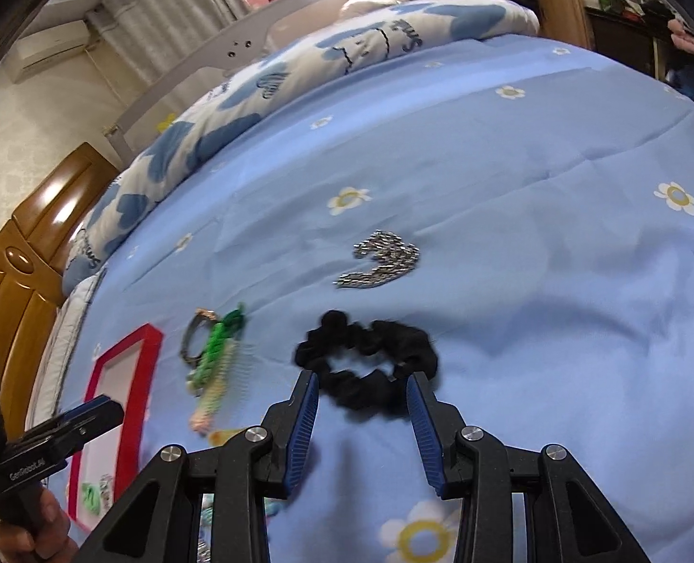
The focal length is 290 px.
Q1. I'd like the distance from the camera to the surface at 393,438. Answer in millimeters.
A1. 138 mm

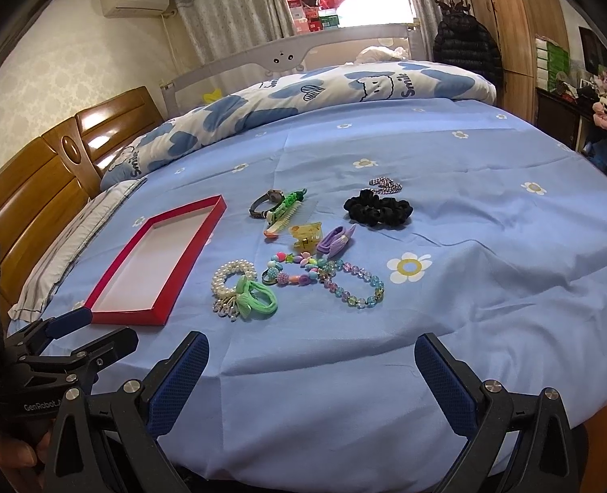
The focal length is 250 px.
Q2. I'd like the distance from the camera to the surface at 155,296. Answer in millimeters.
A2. 306 mm

